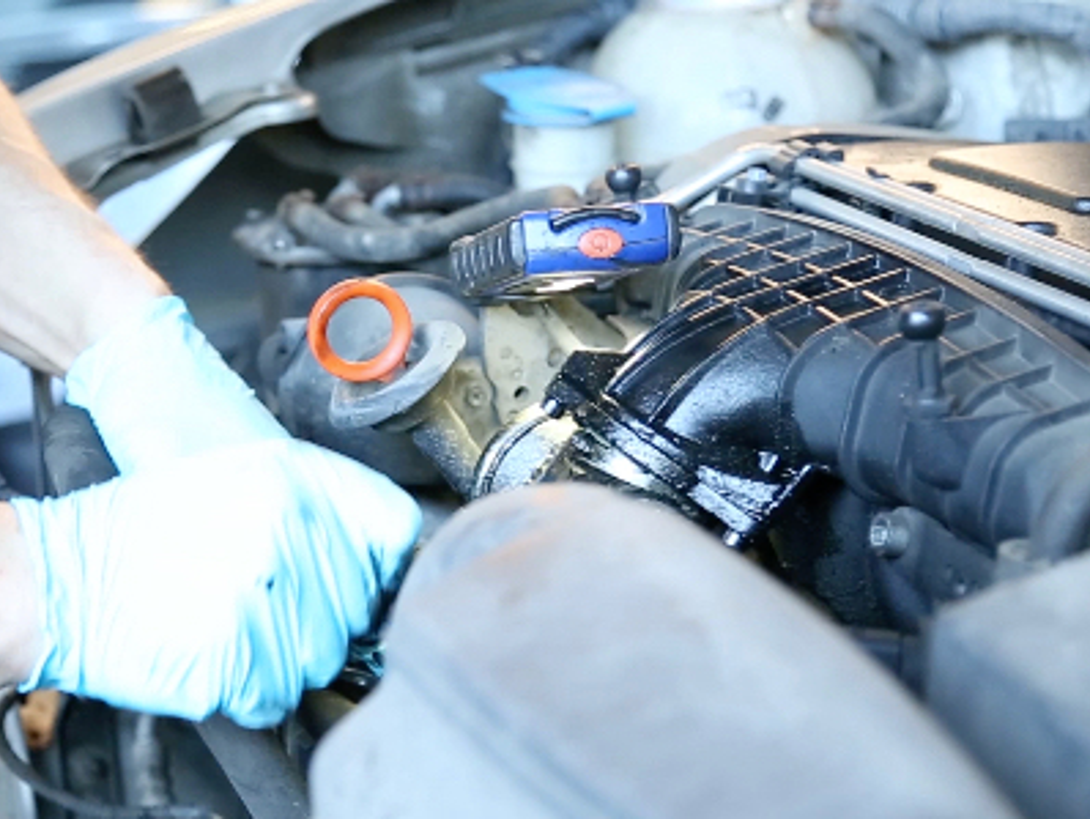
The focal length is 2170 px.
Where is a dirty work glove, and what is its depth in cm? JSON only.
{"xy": [214, 579], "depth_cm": 90.3}
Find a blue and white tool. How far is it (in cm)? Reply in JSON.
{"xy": [565, 250], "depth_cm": 94.0}
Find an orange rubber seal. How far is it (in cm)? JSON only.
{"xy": [393, 338], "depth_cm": 96.4}
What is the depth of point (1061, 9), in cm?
134.6
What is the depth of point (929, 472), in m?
0.837
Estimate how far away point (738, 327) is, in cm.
92.6
